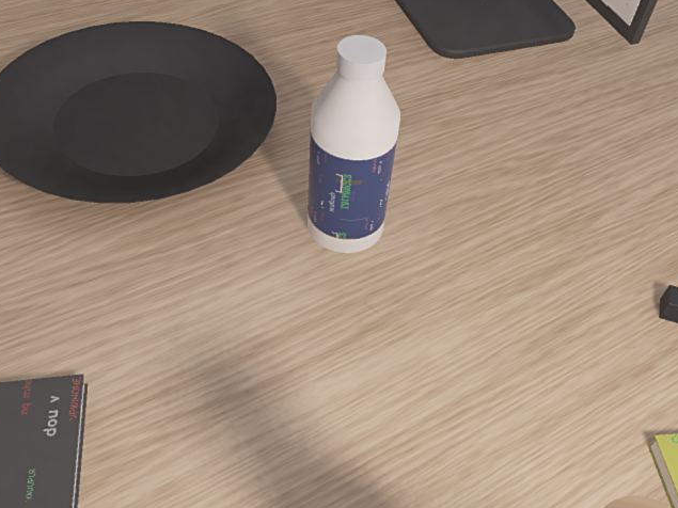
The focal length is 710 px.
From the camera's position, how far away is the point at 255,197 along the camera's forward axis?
0.569 meters

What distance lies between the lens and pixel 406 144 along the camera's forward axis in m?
0.620

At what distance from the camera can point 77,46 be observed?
649mm

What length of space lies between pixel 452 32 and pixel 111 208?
0.383m

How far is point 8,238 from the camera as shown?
0.528 metres

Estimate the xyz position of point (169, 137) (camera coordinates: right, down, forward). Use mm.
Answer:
(-141, -97, 602)

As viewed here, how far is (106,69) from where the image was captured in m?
0.650

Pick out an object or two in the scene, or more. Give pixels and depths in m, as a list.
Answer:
- cube (677, 304): 0.500 m
- plate (127, 112): 0.618 m
- bottle (352, 149): 0.459 m

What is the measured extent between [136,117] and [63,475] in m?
0.317

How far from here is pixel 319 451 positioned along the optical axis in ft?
1.429

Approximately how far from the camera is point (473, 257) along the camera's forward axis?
0.542 meters

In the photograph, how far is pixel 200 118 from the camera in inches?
24.37

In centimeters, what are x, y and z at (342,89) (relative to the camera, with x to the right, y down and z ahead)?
(0.2, -10.3, 44.4)
